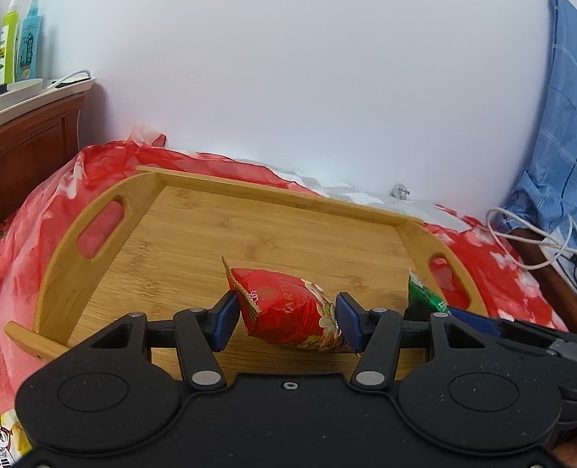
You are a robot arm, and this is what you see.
depth from camera for the point at (428, 34)
Measure in millimetres. Just the number. 355
Does the point at (291, 67) or the point at (425, 261) sit farther from the camera? point at (291, 67)
Give me the range from the camera to the point at (416, 221). Measure in millimetres. Just the number. 339
Can you tell me which is farther away, the point at (263, 197) or the point at (379, 201)? point at (379, 201)
Compute the depth of the point at (272, 132) in camera coordinates. Measure in millimetres. Just the number. 476
Any idea how far the point at (416, 221) is from the point at (379, 201) in millimetres? Just the number. 130
Find the real distance, not the image one, between the point at (428, 34) and the point at (272, 132). Measure in millimetres. Just the number. 347
